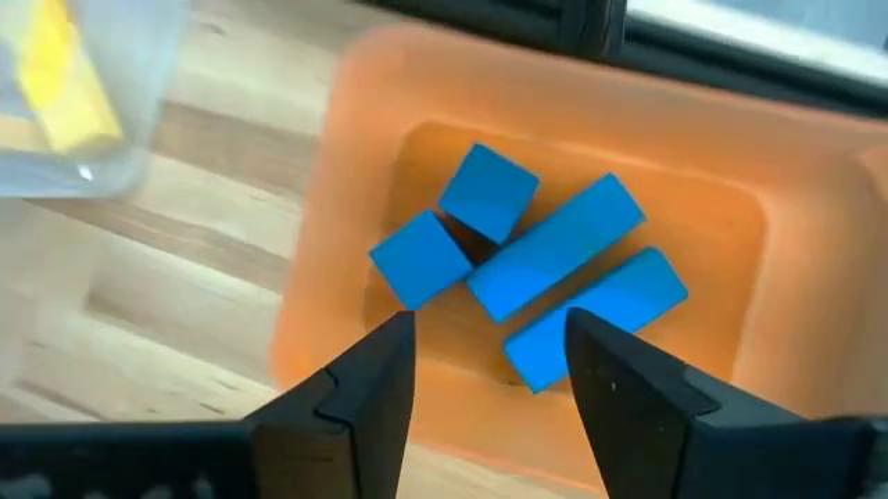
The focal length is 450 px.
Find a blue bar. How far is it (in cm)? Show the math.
Position in the image: (600, 215)
Edge pixels: (480, 301), (629, 194)
Size in pixels = sqrt((629 - 480)**2 + (301 - 194)**2) = 183 px
Actual size ~ 7.6 cm
Depth = focal length * actual size / size in pixels = 450 * 7.6 / 183 = 18.7 cm
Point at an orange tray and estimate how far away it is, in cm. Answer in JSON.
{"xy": [754, 175], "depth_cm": 19.8}
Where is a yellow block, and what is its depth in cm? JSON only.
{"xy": [60, 83], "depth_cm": 20.7}
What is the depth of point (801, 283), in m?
0.20
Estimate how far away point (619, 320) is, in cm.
18.6
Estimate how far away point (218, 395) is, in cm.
22.1
